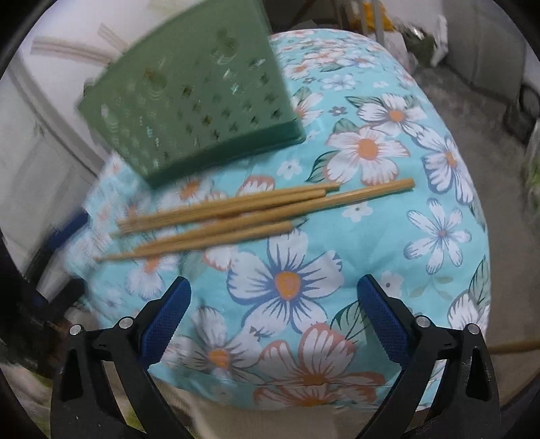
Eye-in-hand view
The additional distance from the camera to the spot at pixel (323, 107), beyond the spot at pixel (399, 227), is 0.077 m.
